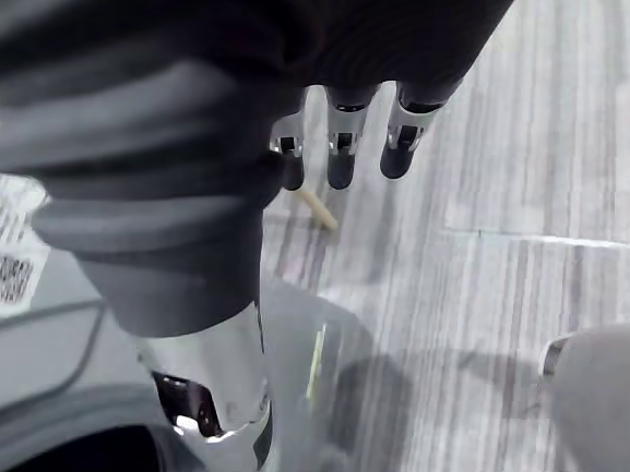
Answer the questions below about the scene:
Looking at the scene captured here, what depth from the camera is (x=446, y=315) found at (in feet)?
1.828

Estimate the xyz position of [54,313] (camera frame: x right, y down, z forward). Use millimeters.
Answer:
(-132, 39, 157)

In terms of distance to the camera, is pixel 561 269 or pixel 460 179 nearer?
pixel 561 269

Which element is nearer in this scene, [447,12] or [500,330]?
[447,12]

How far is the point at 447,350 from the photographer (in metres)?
0.537

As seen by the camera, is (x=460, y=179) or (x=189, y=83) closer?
(x=189, y=83)

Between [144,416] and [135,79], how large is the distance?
243mm

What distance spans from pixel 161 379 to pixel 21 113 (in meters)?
0.047

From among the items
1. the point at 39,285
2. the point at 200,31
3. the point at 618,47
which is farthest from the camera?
the point at 618,47

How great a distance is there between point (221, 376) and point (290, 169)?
11.0 cm

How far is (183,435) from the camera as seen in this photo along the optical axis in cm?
6.2

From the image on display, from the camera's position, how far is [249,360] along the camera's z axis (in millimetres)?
64

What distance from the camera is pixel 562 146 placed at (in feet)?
1.936

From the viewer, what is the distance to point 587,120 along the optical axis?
590mm

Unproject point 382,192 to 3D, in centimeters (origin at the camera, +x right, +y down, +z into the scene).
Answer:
(13.9, -8.9, 68.7)

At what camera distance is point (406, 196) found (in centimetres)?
66.4

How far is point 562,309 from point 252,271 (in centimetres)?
59.6

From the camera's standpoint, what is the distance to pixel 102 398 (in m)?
0.182

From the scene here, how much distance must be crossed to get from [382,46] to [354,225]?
0.621 meters

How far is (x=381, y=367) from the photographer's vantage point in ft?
1.856

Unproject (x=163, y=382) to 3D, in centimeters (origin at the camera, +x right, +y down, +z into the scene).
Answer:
(-2.8, 2.7, 5.8)

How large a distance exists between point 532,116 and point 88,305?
740 mm

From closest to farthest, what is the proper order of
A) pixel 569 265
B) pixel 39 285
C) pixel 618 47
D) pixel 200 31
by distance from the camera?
pixel 200 31 < pixel 39 285 < pixel 569 265 < pixel 618 47
